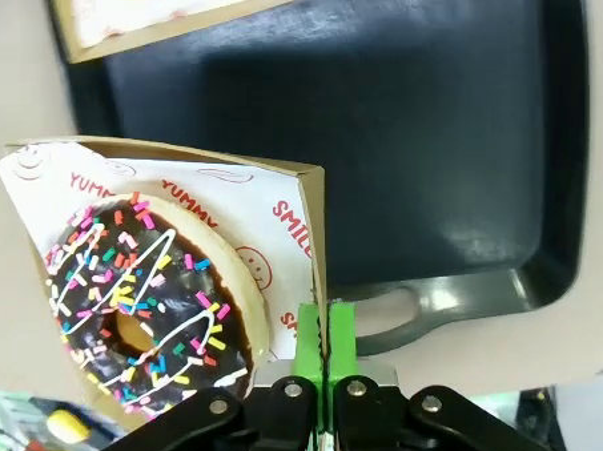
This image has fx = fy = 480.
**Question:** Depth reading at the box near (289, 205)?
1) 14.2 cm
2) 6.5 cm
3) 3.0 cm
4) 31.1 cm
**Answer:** 1

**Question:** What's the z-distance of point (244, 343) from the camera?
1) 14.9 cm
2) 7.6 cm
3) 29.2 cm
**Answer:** 1

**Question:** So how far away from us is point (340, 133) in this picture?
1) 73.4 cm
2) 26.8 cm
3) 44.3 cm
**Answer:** 2

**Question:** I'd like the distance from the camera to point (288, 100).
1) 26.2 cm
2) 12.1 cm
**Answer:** 1

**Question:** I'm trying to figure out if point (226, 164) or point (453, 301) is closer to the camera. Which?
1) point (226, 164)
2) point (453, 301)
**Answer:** 1

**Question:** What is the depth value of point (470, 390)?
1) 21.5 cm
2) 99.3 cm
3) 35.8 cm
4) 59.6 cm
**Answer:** 3

